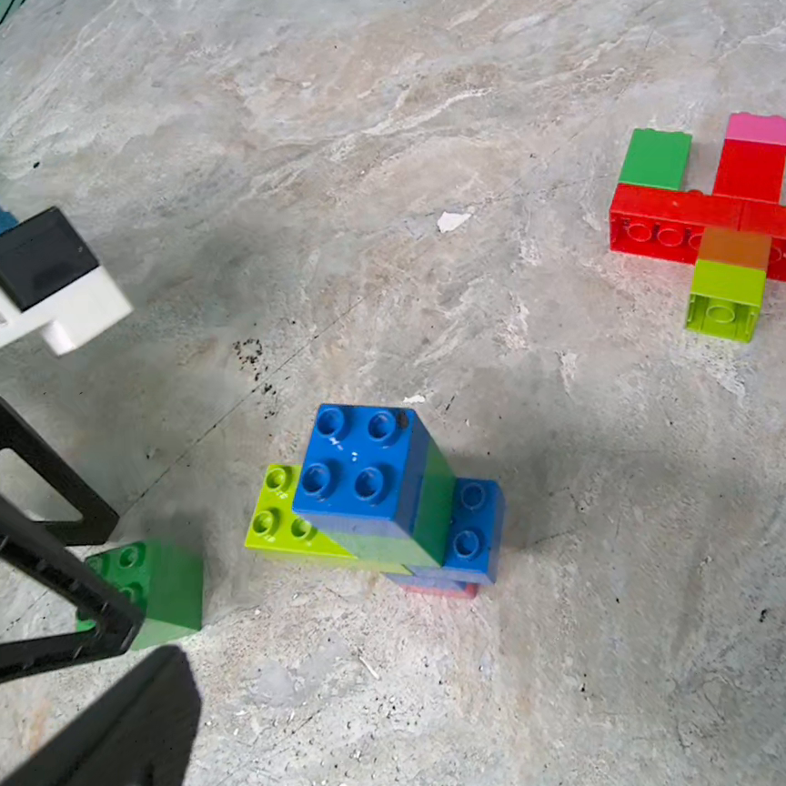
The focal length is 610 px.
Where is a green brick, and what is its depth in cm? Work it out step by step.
Location: (724, 287)
Edge pixels: (717, 336), (732, 264)
Span in pixels = sqrt((732 - 717)^2 + (336 - 264)^2) = 74 px
Actual span: about 3.5 cm
Distance from the camera = focal length * actual span / span in pixels = 610 * 3.5 / 74 = 28.9 cm
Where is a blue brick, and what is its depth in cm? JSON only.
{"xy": [476, 527], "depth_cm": 22.6}
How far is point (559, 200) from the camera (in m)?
0.377
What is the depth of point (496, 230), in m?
0.373
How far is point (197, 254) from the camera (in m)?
0.403
